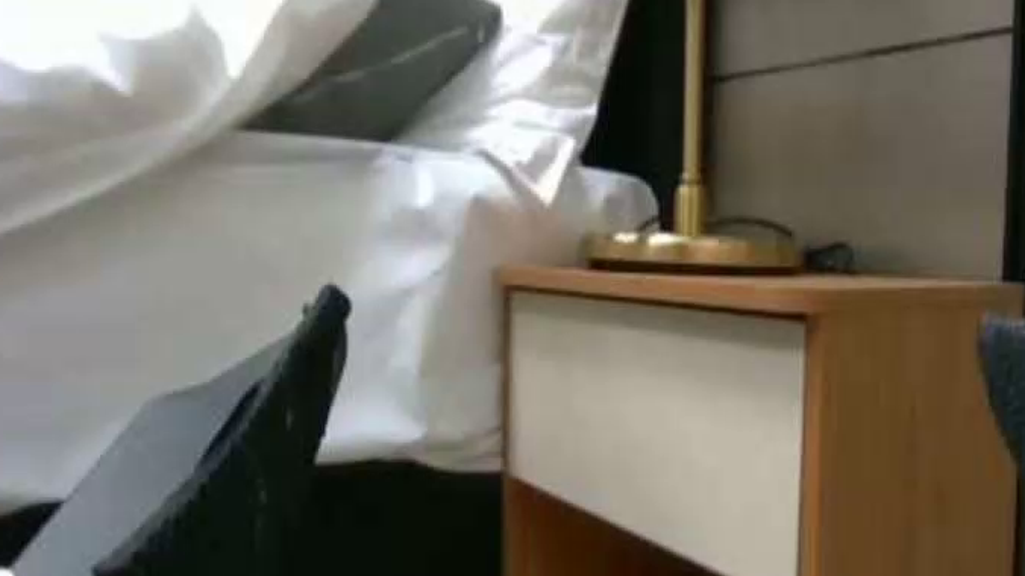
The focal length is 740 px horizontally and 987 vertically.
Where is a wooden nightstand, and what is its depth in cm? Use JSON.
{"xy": [758, 487], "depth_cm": 49.8}
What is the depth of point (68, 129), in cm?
47.5
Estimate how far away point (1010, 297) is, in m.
0.633
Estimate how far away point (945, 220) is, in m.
0.735
